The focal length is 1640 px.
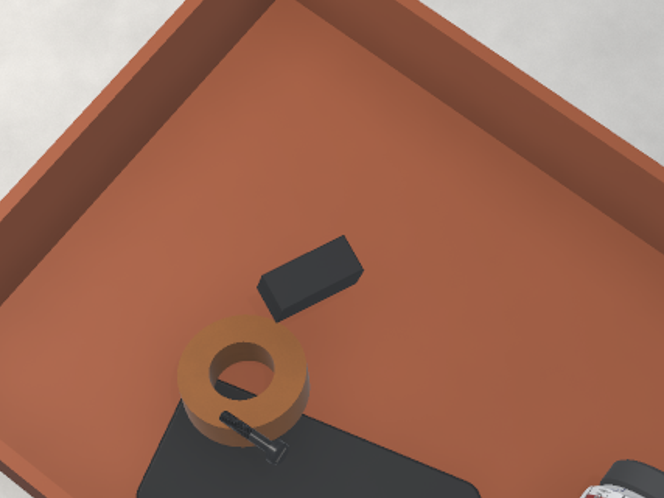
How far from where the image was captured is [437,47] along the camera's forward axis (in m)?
0.824

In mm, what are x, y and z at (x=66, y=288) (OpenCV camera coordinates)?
(-135, 20, 838)

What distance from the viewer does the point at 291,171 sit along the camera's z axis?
859 millimetres

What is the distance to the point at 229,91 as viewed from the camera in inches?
34.51

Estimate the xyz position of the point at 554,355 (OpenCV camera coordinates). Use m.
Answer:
(0.112, 0.054, 0.821)

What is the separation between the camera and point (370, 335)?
82.6 centimetres

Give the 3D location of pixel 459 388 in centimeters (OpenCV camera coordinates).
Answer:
(6.4, 6.9, 81.6)

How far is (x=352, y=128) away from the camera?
0.868m

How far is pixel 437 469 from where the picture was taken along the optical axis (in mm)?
795

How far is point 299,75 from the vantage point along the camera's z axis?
879 millimetres

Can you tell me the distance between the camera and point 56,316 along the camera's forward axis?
833mm

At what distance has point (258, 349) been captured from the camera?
2.628 ft
